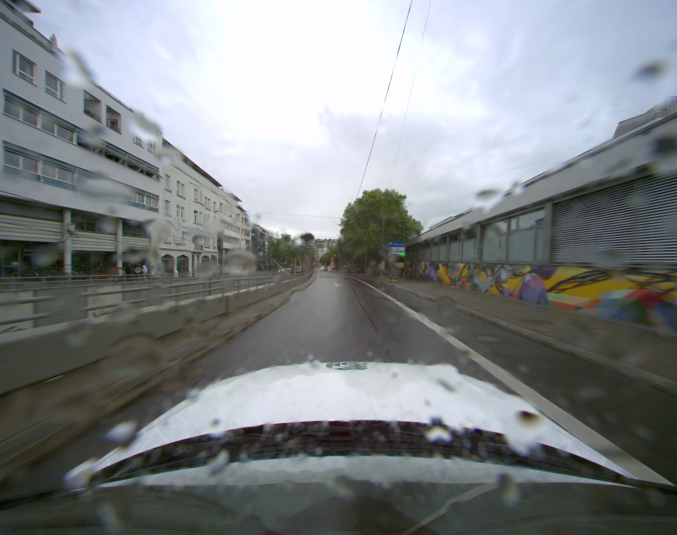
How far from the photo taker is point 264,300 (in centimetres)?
1097

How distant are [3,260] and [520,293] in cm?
3330

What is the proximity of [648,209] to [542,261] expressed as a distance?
427 centimetres

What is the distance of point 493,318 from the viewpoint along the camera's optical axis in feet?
23.9

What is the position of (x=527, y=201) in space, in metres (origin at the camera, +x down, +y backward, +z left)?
(-2.81, -11.14, -8.09)

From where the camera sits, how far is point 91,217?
85.0 feet

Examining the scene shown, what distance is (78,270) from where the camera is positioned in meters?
22.5

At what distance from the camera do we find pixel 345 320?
7224 mm

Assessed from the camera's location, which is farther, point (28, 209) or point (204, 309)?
point (28, 209)

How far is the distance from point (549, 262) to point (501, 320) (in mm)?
5212

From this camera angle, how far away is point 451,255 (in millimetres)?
22620

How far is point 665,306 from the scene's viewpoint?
6.03m

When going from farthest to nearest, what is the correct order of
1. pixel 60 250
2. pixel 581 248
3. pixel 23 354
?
1. pixel 60 250
2. pixel 581 248
3. pixel 23 354

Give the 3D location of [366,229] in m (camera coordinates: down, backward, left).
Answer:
(-5.03, -35.55, -3.32)

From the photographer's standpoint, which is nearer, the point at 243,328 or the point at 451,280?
the point at 243,328

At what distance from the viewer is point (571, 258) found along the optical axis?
914 cm

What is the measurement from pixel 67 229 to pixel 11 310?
1692 cm

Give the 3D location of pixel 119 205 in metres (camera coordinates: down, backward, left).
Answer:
(-6.02, -25.56, 22.58)

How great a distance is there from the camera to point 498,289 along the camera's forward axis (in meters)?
13.7

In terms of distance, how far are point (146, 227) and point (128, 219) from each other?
13.4ft

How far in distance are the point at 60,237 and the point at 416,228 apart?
1387 inches

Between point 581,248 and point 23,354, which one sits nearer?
point 23,354

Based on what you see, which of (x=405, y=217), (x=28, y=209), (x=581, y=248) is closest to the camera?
(x=581, y=248)
